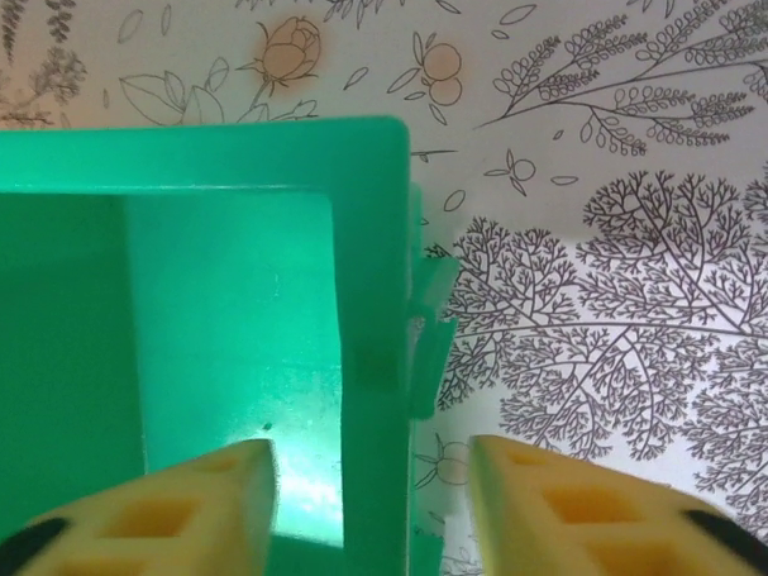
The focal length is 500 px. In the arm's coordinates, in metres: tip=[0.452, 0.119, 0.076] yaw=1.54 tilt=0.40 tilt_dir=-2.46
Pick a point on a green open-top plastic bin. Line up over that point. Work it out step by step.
Green open-top plastic bin: at (179, 291)
Where the gripper would land: (373, 460)
Error right in the image ≈ -0.081 m
Error up in the image ≈ 0.020 m
Image right, in the arm's axes = (cos(yaw), sin(yaw)) = (cos(1.54), sin(1.54)) = (0.031, 1.000)
Image up, in the arm's axes = (-sin(yaw), cos(yaw)) = (-1.000, 0.031)
Move = error right × image right + error up × image up = -0.081 × (0.031, 1.000) + 0.020 × (-1.000, 0.031) = (-0.023, -0.080) m
New position = tip + move = (0.452, 0.119) + (-0.023, -0.080) = (0.429, 0.039) m
Distance to move = √((-0.023)² + (-0.080)²) = 0.083 m
Lined up before moving (within 0.02 m)? 0.083 ≥ 0.02, so no
